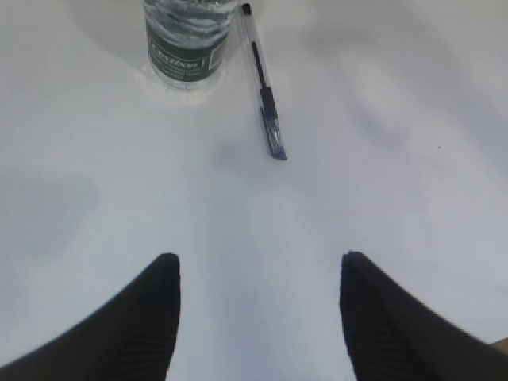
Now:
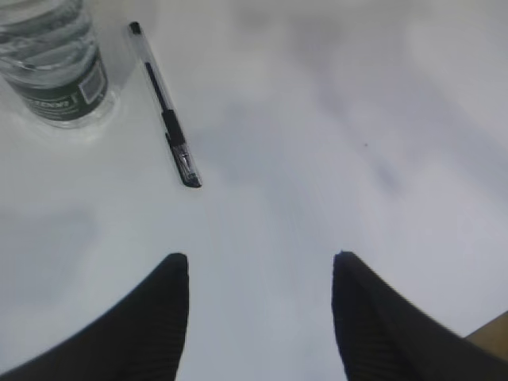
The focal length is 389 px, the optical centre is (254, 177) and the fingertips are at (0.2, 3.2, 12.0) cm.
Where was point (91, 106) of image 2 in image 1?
[208, 73]
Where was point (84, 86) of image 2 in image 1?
[214, 53]
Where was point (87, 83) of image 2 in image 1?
[216, 52]
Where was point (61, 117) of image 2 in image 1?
[183, 77]
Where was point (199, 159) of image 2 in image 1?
[287, 135]
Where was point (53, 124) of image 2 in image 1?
[171, 83]
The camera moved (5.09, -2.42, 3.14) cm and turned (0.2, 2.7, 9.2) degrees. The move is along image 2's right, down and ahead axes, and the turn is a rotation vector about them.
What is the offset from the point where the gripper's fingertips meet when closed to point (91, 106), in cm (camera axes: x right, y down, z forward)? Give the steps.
In image 1: (208, 73)
Lens distortion: small
Without the rotation = (208, 73) rotated by (-0.2, -2.7, -9.2) degrees = (173, 84)
Shift in x = 173 - 91 = 82 px
Pixels from centre = 173 - 254 = -81 px
Depth = (focal length * move right - pixels from centre * move ahead) / shift = (389 * 5.09 - (-81) * 3.14) / 82 = (1980.01 - (-254.34)) / 82 = 2234.35 / 82 = 27.2 cm
Right of the camera ~ -11.2 cm
Down from the camera ~ -4.9 cm
Offset = (right, down, depth) - fingertips = (-11.2, -4.9, 27.2) - (0.2, 3.2, 12.0) = (-11.4, -8.1, 15.2) cm
Between the fingers? no
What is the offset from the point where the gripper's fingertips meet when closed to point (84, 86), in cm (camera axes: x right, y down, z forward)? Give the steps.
In image 1: (214, 53)
Lens distortion: small
Without the rotation = (214, 53) rotated by (-0.2, -2.7, -9.2) degrees = (176, 63)
Shift in x = 176 - 84 = 92 px
Pixels from centre = 176 - 254 = -78 px
Depth = (focal length * move right - pixels from centre * move ahead) / shift = (389 * 5.09 - (-78) * 3.14) / 92 = (1980.01 - (-244.92)) / 92 = 2224.93 / 92 = 24.2 cm
Right of the camera = (x - centre x) * depth / focal length = (84 - 254) * 24.2 / 389 = -10.6 cm
Down from the camera = (y - centre y) * depth / focal length = (86 - 177) * 24.2 / 389 = -5.7 cm
Offset = (right, down, depth) - fingertips = (-10.6, -5.7, 24.2) - (0.2, 3.2, 12.0) = (-10.8, -8.9, 12.2) cm
Between the fingers? no
